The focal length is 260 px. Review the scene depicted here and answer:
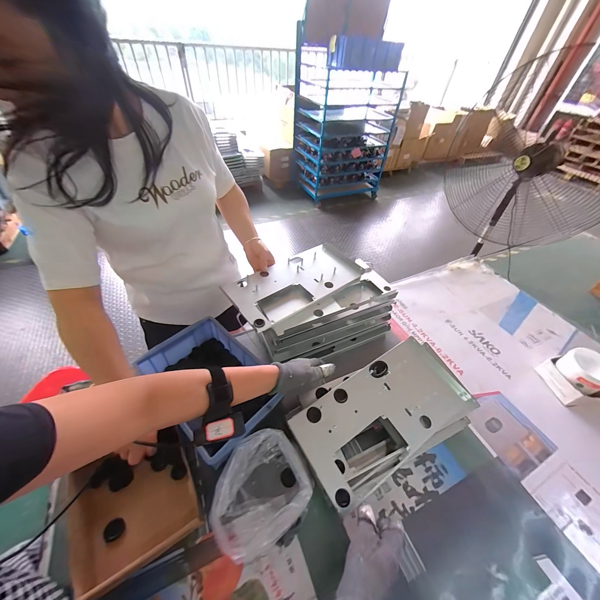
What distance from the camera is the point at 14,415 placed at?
0.213 metres

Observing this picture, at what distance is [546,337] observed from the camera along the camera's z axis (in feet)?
2.589

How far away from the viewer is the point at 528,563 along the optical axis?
43.2 cm

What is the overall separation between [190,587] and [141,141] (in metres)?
0.770

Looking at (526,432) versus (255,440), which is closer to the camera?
(255,440)

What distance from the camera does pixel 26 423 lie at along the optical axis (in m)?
0.217

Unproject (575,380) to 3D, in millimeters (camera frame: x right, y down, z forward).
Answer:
(664, 195, 616)

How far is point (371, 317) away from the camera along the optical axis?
2.302ft

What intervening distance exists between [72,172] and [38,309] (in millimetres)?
1792

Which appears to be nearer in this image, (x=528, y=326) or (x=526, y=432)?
(x=526, y=432)

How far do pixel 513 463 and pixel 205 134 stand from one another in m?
0.978

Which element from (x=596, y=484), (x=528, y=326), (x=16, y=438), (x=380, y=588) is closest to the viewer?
(x=16, y=438)

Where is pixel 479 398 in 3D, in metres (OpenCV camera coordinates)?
(0.444, 0.245, 0.633)

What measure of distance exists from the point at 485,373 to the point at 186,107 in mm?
963

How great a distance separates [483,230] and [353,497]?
161.5cm

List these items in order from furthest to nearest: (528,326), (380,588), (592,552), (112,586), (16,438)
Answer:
(528,326) > (592,552) > (112,586) > (380,588) > (16,438)

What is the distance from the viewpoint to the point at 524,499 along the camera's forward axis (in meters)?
0.496

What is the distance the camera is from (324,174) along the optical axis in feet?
8.702

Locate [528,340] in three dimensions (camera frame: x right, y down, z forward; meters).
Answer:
(0.695, 0.123, 0.778)

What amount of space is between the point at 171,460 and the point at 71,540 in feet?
0.549

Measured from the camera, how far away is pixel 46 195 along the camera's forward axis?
420 mm

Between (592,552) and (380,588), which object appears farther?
(592,552)

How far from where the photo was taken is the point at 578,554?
17.41 inches
